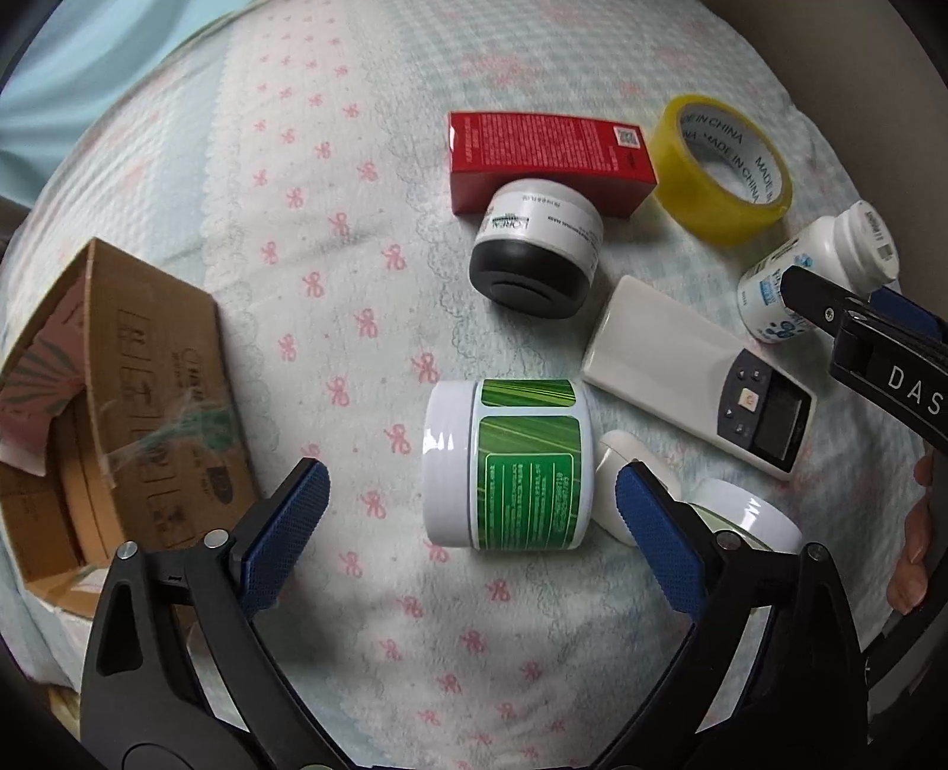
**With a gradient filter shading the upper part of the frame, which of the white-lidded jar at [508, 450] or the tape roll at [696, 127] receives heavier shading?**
the tape roll

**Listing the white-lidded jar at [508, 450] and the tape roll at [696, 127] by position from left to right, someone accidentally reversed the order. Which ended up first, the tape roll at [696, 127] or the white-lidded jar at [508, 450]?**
the tape roll

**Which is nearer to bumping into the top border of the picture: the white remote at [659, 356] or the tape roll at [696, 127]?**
the tape roll

